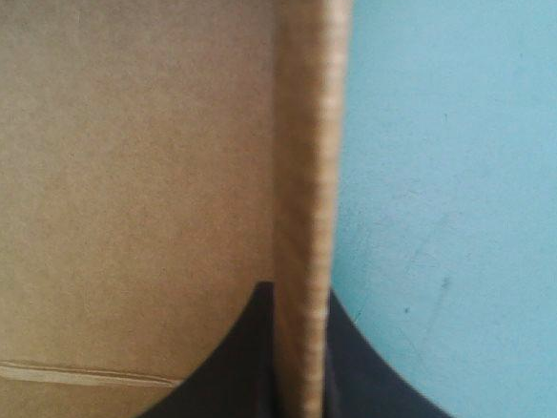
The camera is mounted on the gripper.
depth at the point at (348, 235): 39.6 cm
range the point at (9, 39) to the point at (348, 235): 28.5 cm
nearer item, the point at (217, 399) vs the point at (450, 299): The point at (217, 399)
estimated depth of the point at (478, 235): 38.3 cm
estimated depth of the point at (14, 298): 20.1 cm
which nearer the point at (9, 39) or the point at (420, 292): The point at (9, 39)
